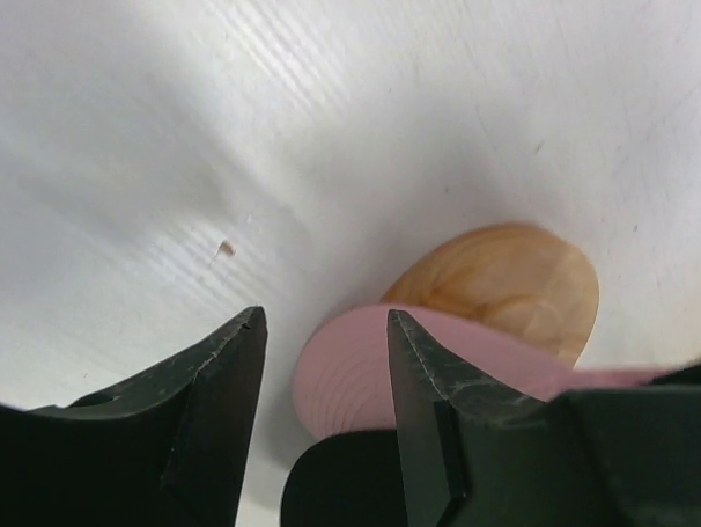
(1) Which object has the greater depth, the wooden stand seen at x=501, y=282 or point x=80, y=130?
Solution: The wooden stand seen at x=501, y=282
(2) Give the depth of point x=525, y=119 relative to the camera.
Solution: 210 millimetres
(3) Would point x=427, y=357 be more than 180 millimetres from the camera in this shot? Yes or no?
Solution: No
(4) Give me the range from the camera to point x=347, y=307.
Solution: 224 millimetres
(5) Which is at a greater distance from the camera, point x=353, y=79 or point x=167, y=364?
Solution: Point x=353, y=79
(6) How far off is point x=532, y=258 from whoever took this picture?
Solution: 226 millimetres
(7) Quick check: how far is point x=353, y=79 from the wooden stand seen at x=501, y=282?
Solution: 120 millimetres
